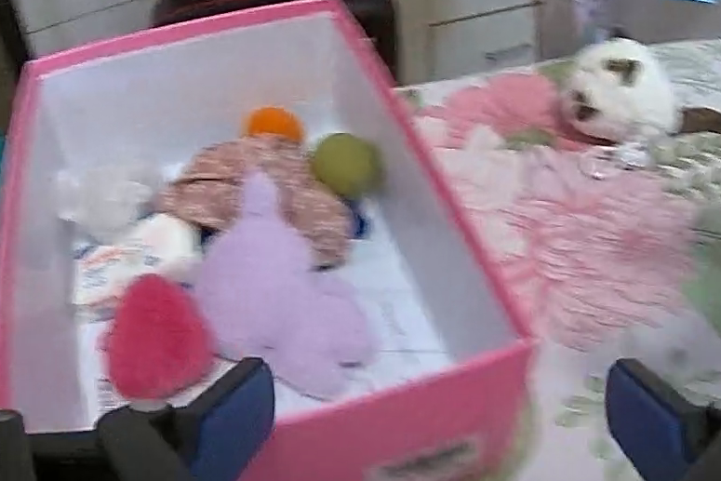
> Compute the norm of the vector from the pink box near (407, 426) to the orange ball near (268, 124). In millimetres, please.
~255 millimetres.
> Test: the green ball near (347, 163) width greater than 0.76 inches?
Yes.
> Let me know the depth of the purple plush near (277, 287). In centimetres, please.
~34.0 centimetres.
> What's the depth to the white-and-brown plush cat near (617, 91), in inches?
~18.2 inches.
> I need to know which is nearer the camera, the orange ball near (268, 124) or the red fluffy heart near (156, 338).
The red fluffy heart.
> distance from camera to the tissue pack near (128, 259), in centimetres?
~35.9 centimetres.
